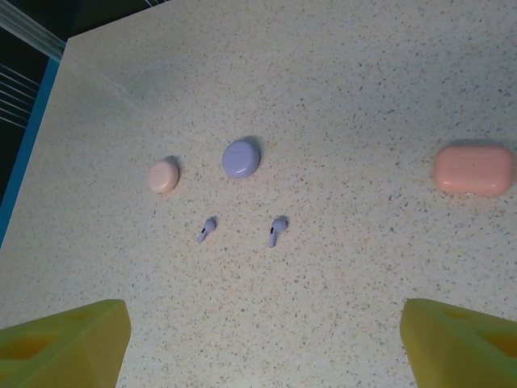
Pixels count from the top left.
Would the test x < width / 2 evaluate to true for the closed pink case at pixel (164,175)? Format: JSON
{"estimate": "yes"}
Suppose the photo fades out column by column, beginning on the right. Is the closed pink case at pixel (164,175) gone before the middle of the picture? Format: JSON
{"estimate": "no"}
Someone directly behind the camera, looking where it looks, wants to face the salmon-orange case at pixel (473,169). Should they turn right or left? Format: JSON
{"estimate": "right"}
